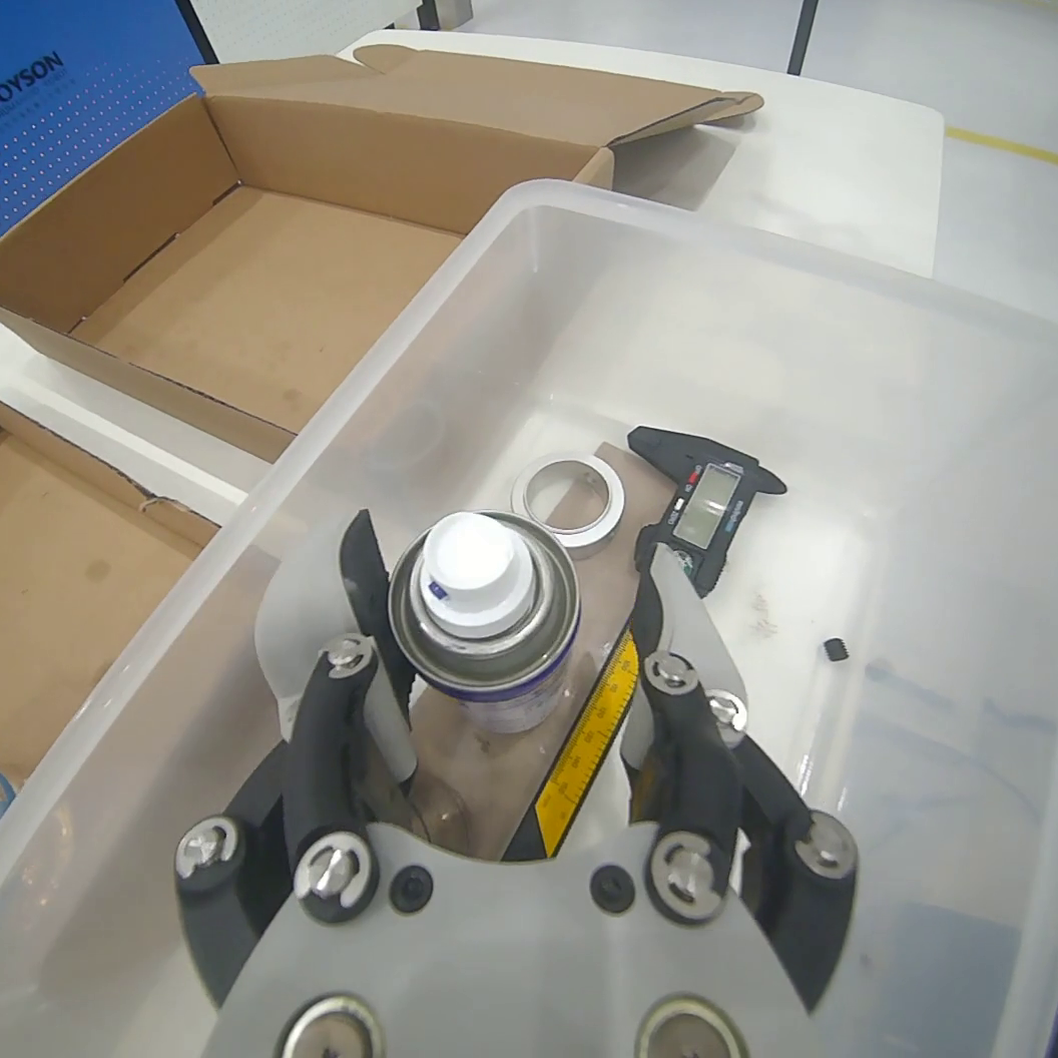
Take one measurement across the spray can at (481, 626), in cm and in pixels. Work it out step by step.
Real size ≈ 4.2 cm
Edge pixels: (432, 687), (554, 538)
Size in pixels = √((554 − 432)² + (687 − 538)²) = 193 px
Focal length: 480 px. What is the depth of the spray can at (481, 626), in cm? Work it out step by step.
Depth = focal length × real size / size in pixels = 480 × 4.2 / 193 = 10.4 cm
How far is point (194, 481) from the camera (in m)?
0.25
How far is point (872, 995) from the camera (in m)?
0.12
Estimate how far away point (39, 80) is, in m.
1.34
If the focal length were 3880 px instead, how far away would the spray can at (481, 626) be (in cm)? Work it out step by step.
Depth = focal length × real size / size in pixels = 3880 × 4.2 / 193 = 84.4 cm
